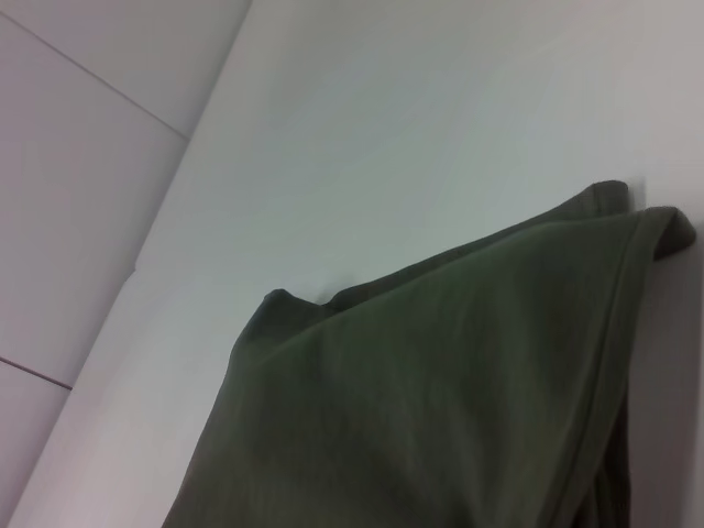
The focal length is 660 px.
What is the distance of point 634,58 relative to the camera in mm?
321

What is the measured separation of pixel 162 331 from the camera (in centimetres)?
64.7

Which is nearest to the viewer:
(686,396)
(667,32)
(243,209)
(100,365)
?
(686,396)

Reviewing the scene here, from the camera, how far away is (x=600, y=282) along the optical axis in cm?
26.1

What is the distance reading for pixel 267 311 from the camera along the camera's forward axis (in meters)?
0.465

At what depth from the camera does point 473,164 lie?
0.378 m

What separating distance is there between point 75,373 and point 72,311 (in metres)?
0.076

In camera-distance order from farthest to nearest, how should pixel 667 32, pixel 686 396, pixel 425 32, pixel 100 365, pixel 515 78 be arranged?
pixel 100 365 > pixel 425 32 > pixel 515 78 > pixel 667 32 > pixel 686 396

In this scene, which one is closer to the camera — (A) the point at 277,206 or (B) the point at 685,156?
(B) the point at 685,156

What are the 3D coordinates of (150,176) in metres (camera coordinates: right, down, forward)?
(-0.293, -0.128, 0.946)

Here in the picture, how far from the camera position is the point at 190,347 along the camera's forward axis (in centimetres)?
57.1

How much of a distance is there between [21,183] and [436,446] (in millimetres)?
726

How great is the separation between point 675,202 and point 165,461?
391 millimetres

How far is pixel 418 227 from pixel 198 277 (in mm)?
322

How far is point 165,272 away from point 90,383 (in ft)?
0.487

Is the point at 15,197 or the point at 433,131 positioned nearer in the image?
the point at 433,131

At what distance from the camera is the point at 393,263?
1.272 feet

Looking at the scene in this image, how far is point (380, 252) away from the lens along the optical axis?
0.406 metres

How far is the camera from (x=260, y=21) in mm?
999

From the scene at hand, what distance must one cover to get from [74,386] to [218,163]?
1.026 ft

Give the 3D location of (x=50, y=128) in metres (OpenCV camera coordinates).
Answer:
(-0.395, -0.179, 0.865)

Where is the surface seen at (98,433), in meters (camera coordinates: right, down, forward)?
(-0.246, 0.158, 0.637)

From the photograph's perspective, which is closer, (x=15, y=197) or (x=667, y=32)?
(x=667, y=32)
